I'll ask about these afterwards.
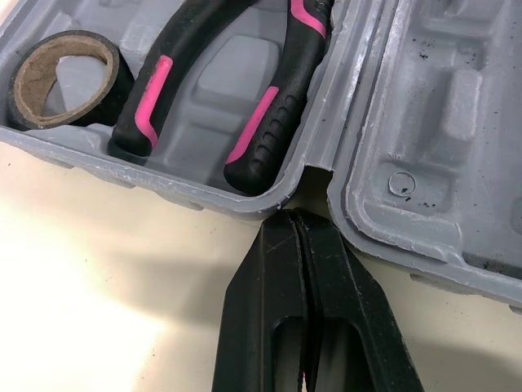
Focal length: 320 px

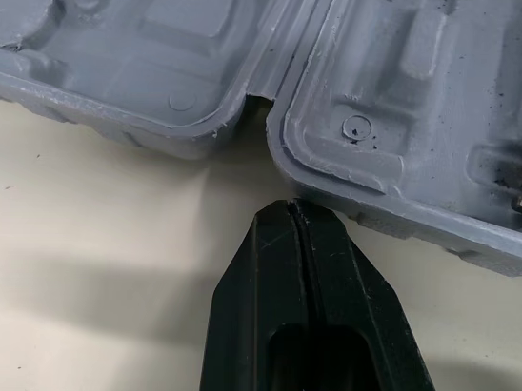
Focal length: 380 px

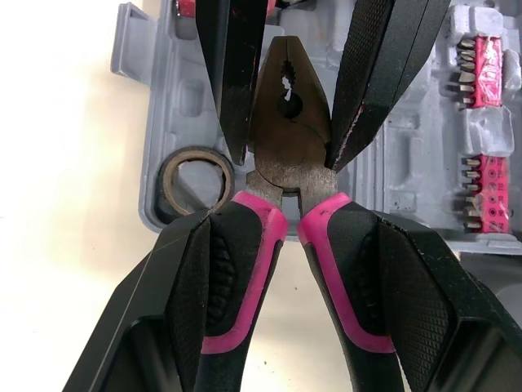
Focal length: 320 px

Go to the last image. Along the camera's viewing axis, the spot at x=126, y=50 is 16.9 centimeters out.
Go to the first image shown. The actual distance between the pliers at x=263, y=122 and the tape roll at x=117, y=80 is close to 5.4 centimeters.
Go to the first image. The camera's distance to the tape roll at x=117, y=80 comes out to 10.7 centimeters.
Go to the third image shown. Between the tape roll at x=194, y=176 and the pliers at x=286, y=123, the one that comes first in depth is the pliers.
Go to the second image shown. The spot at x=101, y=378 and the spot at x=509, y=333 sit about 9.6 centimeters from each other.
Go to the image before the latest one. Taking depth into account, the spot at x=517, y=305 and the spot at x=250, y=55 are 8.8 centimeters apart.
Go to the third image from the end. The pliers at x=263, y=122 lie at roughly 9.1 centimeters from the camera.
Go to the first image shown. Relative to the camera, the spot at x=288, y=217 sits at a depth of 8.4 centimeters.
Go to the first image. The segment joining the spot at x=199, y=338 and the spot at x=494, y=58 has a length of 12.8 centimeters.
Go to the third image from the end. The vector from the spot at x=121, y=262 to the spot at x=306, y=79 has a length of 8.0 centimeters.
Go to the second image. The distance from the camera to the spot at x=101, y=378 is 8.9 centimeters.
